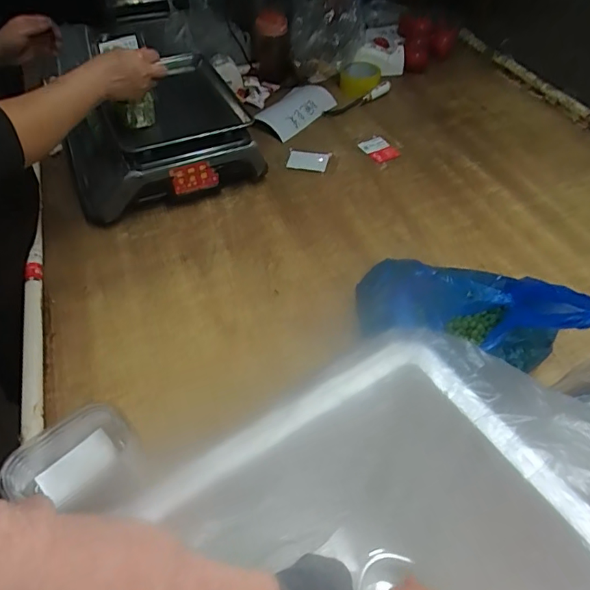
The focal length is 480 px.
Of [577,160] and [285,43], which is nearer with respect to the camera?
[577,160]

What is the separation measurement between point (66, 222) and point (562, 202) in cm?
92.9

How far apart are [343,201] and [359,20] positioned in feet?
1.799

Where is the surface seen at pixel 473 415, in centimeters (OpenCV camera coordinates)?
(12.7, 8.6, 33.8)

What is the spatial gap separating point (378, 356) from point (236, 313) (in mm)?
383

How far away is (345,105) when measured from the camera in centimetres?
115.2

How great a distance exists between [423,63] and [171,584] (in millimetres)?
1343

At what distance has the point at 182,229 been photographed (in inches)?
33.68

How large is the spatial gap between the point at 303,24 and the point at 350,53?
13.7cm

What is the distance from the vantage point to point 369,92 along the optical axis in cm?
118.1

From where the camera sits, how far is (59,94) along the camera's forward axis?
628mm

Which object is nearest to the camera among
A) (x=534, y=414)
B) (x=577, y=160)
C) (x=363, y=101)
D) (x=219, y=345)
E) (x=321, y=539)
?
(x=534, y=414)

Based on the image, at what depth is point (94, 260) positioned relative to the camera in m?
0.805

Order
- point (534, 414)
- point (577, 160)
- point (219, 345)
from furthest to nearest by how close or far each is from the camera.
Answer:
point (577, 160), point (219, 345), point (534, 414)

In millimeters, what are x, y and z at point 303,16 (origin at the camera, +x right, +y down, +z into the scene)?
(21, -694, 1187)

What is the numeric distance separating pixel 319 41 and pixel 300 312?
0.823 m

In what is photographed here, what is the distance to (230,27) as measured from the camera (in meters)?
1.249

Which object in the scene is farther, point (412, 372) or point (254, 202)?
point (254, 202)

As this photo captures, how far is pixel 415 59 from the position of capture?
126.9cm

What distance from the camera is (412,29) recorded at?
131.0 cm

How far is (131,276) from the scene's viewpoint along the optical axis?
782 millimetres

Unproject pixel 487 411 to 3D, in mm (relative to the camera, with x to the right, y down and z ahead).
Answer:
(136, 82, 335)
